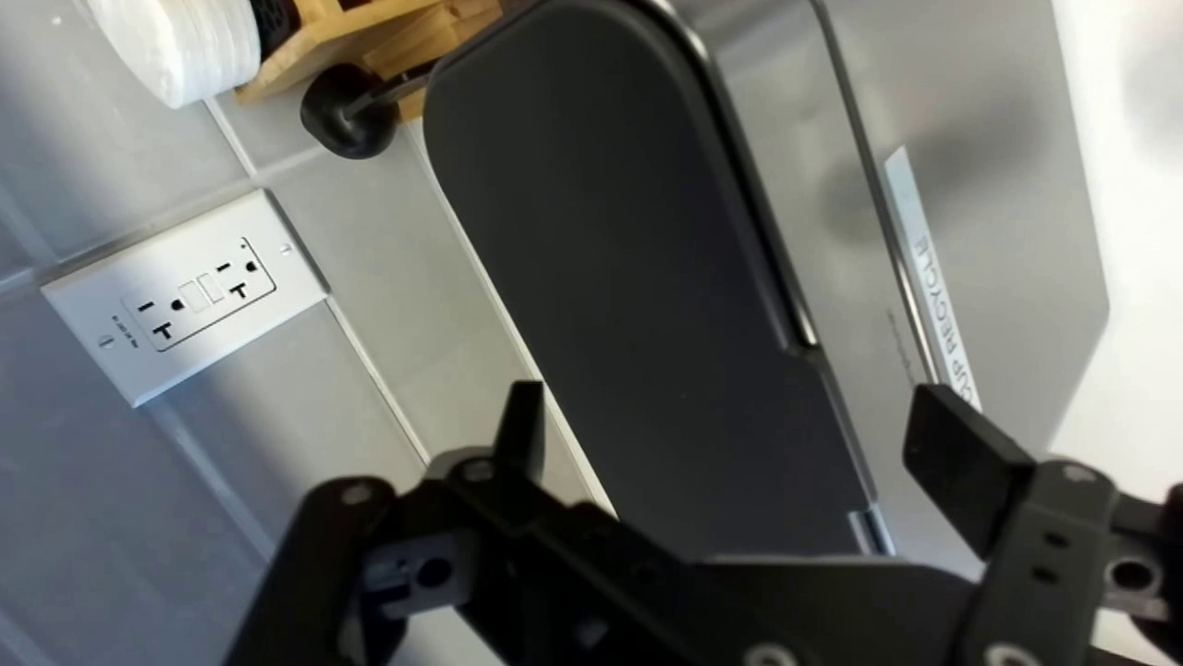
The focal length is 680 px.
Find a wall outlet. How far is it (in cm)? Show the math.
Location: (182, 297)
Opposite edges: (153, 237), (221, 357)
Size in the image = sqrt((221 - 153)^2 + (357 - 237)^2) = 138 px
Actual size ≈ 6.8 cm
Distance = focal length * actual size / size in the image = 680 * 6.8 / 138 = 33.5 cm
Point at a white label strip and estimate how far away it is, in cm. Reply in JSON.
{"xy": [897, 167], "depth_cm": 18.5}
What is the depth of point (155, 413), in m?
0.348
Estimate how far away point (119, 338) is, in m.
0.334
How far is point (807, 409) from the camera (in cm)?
16.5
